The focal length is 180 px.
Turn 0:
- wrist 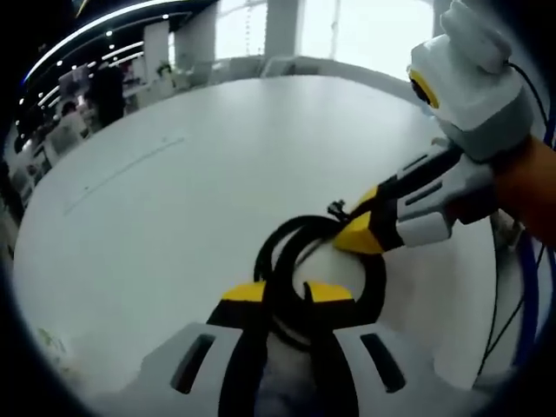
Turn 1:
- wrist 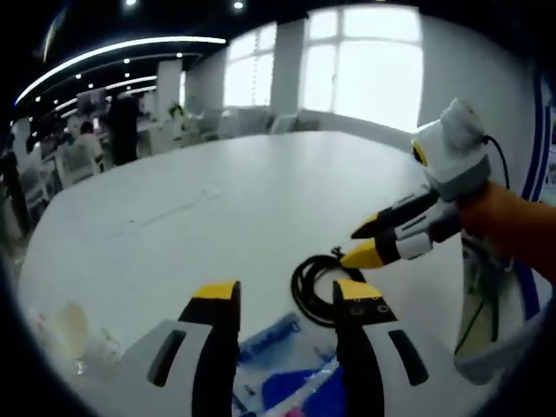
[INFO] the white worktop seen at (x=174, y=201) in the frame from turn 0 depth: 0.185 metres.
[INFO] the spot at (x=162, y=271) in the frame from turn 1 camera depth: 0.223 metres.
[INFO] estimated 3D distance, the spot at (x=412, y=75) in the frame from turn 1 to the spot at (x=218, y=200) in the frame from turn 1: 2.318 metres.
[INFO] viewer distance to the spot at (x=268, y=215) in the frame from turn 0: 0.180 metres.
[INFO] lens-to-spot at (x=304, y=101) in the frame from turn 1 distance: 2.511 metres.
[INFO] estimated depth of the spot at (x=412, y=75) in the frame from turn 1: 1.313 metres.
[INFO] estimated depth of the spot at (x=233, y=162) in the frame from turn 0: 0.241 metres.
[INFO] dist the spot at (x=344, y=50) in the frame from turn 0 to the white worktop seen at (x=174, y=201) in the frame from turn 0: 2.452 metres.
